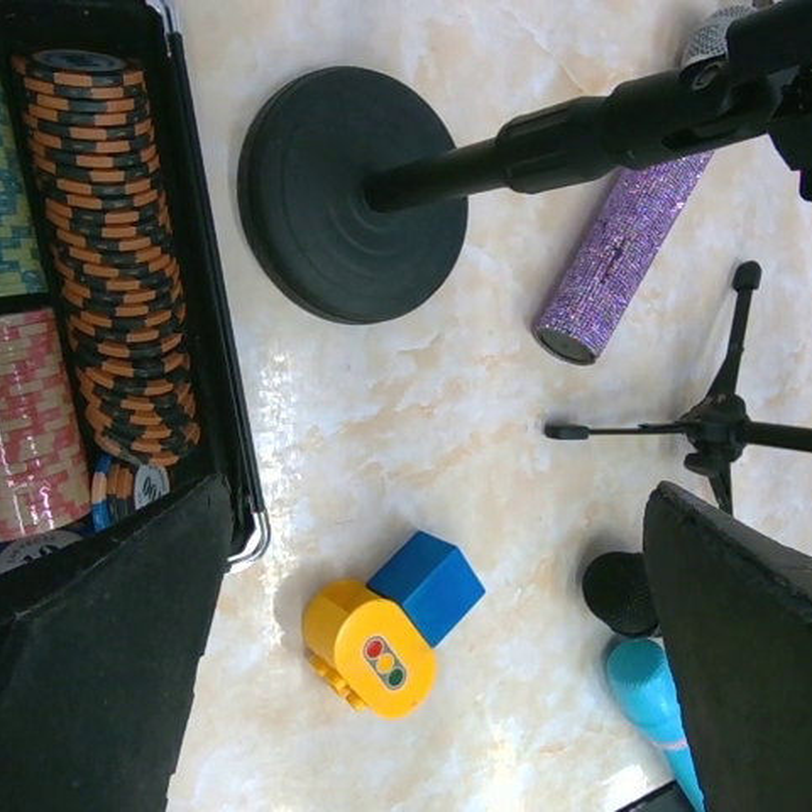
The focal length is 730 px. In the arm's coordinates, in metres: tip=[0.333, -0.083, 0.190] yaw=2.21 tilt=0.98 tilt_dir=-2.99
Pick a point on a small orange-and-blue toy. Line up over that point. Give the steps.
Small orange-and-blue toy: pixel (379, 621)
Where the gripper would land: (201, 441)
Gap right in the image ≈ 0.077 m
Gap up in the image ≈ -0.082 m
Image right, in the arm's axes = (cos(yaw), sin(yaw)) = (cos(2.21), sin(2.21)) = (-0.597, 0.803)
Image up, in the arm's axes = (-sin(yaw), cos(yaw)) = (-0.803, -0.597)
Move = gap right * image right + gap up * image up = 0.077 * (-0.597, 0.803) + (-0.082) * (-0.803, -0.597) = (0.020, 0.111) m
New position = tip + move = (0.333, -0.083) + (0.020, 0.111) = (0.353, 0.028) m
Distance to move = sqrt(0.020^2 + 0.111^2) = 0.113 m
Lined up already (within 0.02 m)? 0.113 >= 0.02, so no
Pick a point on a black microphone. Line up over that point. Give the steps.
Black microphone: pixel (614, 579)
Where the gripper would land: (201, 441)
Gap right in the image ≈ 0.236 m
Gap up in the image ≈ -0.090 m
Image right, in the arm's axes = (cos(yaw), sin(yaw)) = (cos(2.21), sin(2.21)) = (-0.597, 0.803)
Image up, in the arm's axes = (-sin(yaw), cos(yaw)) = (-0.803, -0.597)
Move = gap right * image right + gap up * image up = 0.236 * (-0.597, 0.803) + (-0.090) * (-0.803, -0.597) = (-0.069, 0.243) m
New position = tip + move = (0.333, -0.083) + (-0.069, 0.243) = (0.264, 0.160) m
Distance to move = sqrt((-0.069)^2 + 0.243^2) = 0.253 m
Lined up already (within 0.02 m)? 0.253 >= 0.02, so no
